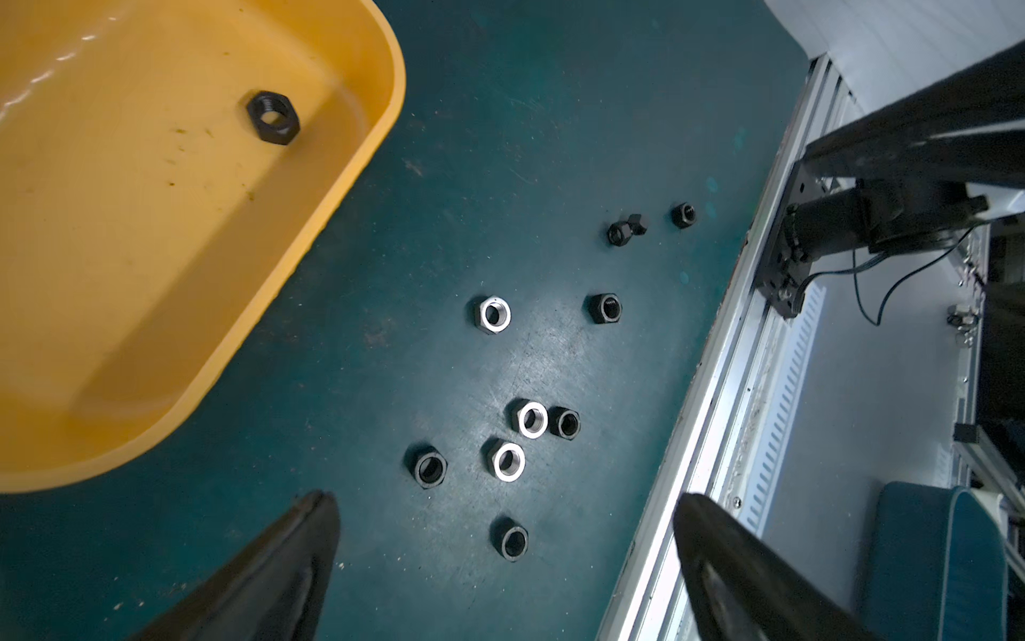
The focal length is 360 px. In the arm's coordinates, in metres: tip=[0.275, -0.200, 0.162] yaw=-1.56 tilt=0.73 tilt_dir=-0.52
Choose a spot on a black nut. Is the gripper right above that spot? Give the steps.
Black nut: pixel (511, 541)
Going straight down, the gripper lands at: (410, 426)
Gap right in the picture: about 0.071 m
Gap up in the picture: about -0.078 m
Picture right, in the arm's axes = (cos(yaw), sin(yaw)) = (cos(-1.56), sin(-1.56)) = (0.011, -1.000)
Picture up, in the arm's axes = (-sin(yaw), cos(yaw)) = (1.000, 0.011)
Move = gap right * picture right + gap up * picture up = 0.071 * (0.011, -1.000) + (-0.078) * (1.000, 0.011) = (-0.077, -0.072) m
Target = tip + move = (0.275, -0.200) + (-0.077, -0.072) = (0.198, -0.272) m
Distance to move = sqrt((-0.077)^2 + (-0.072)^2) = 0.105 m
Lined up (within 0.02 m)? 0.105 >= 0.02, so no
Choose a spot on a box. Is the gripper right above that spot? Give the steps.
Box: pixel (138, 221)
Going straight down, the gripper lands at: (410, 426)
Gap right in the picture: about -0.144 m
Gap up in the picture: about 0.107 m
Picture right, in the arm's axes = (cos(yaw), sin(yaw)) = (cos(-1.56), sin(-1.56)) = (0.011, -1.000)
Picture up, in the arm's axes = (-sin(yaw), cos(yaw)) = (1.000, 0.011)
Move = gap right * picture right + gap up * picture up = -0.144 * (0.011, -1.000) + 0.107 * (1.000, 0.011) = (0.105, 0.145) m
Target = tip + move = (0.275, -0.200) + (0.105, 0.145) = (0.380, -0.055) m
Distance to move = sqrt(0.105^2 + 0.145^2) = 0.179 m
Lined up (within 0.02 m)? 0.179 >= 0.02, so no
